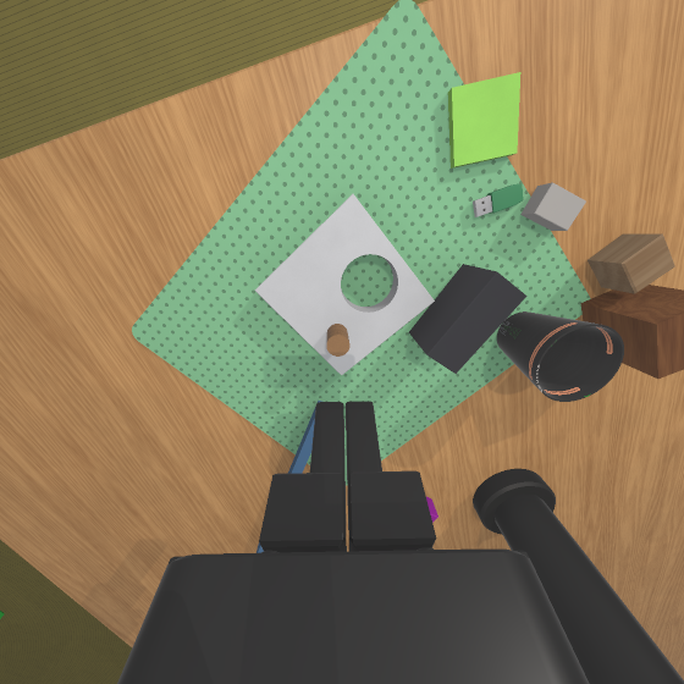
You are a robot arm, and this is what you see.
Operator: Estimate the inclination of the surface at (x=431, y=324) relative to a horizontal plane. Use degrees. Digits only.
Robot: 90
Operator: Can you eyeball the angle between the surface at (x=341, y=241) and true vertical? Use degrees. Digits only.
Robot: 90
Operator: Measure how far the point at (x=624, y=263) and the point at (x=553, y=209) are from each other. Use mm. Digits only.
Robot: 69
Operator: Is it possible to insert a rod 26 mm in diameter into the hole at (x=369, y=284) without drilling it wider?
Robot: Yes
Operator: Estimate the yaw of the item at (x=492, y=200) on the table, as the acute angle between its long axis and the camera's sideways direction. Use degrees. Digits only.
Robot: 19
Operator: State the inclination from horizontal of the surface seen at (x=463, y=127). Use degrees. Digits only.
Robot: 0
